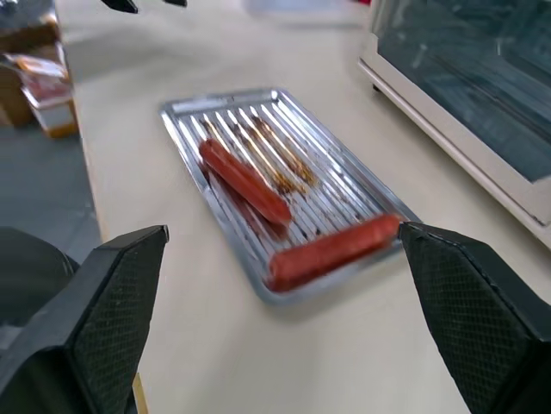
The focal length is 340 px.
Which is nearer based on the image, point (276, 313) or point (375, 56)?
point (276, 313)

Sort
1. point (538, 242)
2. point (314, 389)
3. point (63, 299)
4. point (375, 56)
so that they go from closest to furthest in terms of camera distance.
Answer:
point (63, 299) < point (314, 389) < point (538, 242) < point (375, 56)

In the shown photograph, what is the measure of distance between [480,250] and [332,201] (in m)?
0.208

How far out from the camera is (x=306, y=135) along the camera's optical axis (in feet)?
1.113

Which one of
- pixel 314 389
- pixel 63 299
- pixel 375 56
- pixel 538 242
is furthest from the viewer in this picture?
pixel 375 56

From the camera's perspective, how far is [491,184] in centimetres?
28.1

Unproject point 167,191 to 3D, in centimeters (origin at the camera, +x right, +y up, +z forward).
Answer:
(-8.2, 1.1, 27.0)

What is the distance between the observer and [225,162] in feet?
0.885

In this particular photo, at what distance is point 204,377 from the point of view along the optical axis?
0.176 meters

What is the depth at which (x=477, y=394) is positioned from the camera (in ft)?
0.220

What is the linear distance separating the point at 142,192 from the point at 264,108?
0.166 meters

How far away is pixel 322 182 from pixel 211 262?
0.405ft

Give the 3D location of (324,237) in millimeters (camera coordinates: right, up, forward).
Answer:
(36, -21, 230)

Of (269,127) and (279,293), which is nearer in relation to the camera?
(279,293)

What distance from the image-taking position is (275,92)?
38.8 cm

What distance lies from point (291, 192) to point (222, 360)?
14.3cm

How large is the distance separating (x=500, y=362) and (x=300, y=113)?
0.330 metres

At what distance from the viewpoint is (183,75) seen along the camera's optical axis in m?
0.404

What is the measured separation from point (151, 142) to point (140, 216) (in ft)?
0.308

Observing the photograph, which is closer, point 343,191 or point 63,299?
point 63,299

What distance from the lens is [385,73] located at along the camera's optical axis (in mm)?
369

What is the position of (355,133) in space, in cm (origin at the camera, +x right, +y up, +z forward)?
(8.9, 7.7, 35.8)

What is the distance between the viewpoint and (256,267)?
22.2cm
